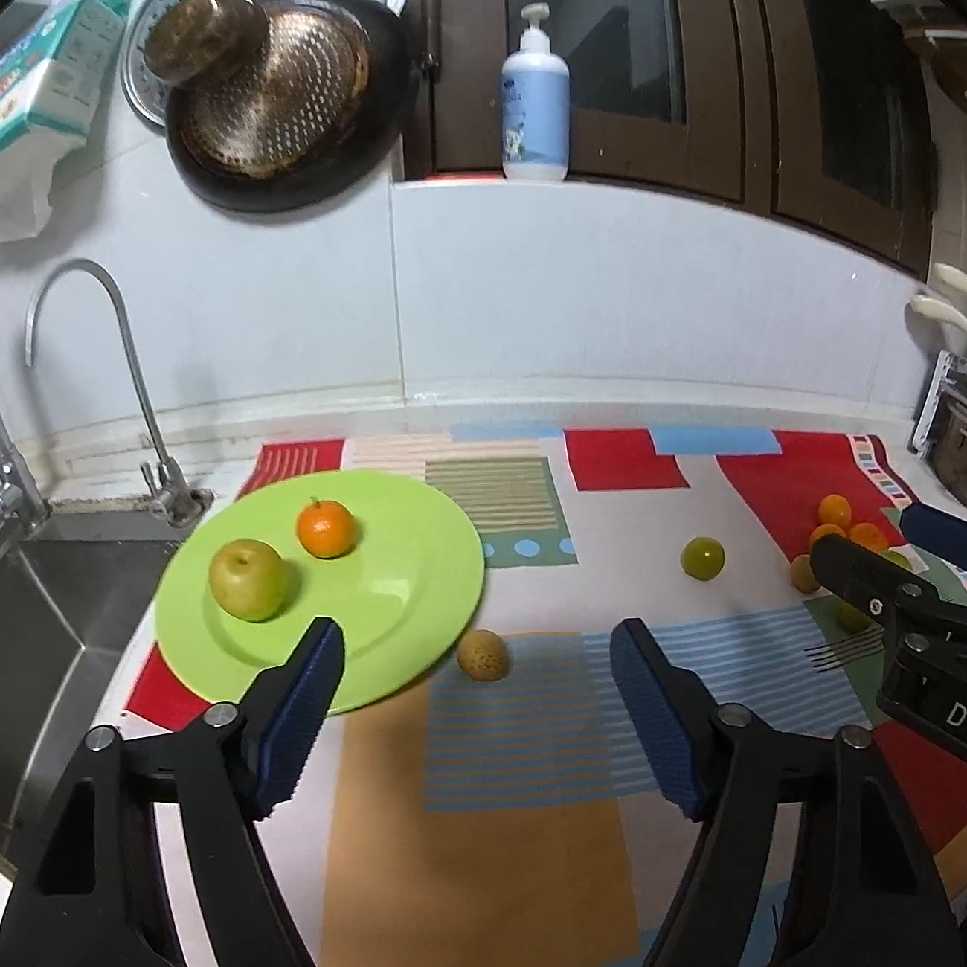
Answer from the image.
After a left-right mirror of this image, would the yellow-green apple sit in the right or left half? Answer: right
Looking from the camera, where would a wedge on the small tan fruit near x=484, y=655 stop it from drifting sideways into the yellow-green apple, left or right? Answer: left
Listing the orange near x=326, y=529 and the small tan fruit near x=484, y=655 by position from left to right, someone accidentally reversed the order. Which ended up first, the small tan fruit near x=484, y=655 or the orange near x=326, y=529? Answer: the small tan fruit
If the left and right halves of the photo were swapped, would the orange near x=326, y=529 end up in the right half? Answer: yes
